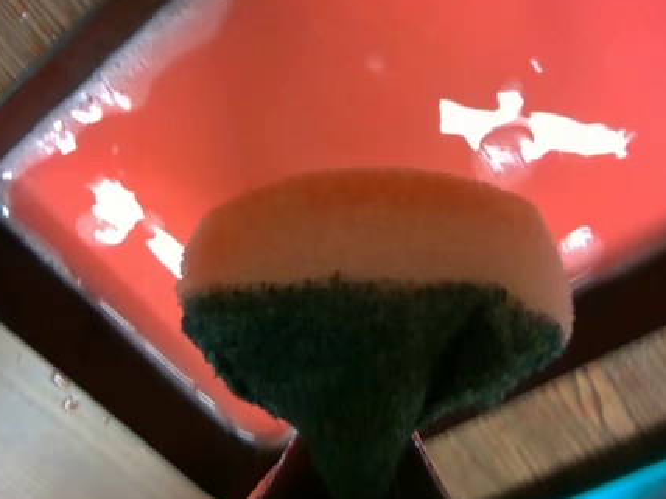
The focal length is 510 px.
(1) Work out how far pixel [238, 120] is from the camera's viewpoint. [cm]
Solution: About 18.3 centimeters
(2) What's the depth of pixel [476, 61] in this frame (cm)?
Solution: About 16.6 centimeters
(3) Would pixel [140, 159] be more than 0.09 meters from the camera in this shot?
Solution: Yes
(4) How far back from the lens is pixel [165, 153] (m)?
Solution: About 0.191 meters
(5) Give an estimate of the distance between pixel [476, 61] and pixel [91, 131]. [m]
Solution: About 0.140 meters
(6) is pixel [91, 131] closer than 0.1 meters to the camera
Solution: No
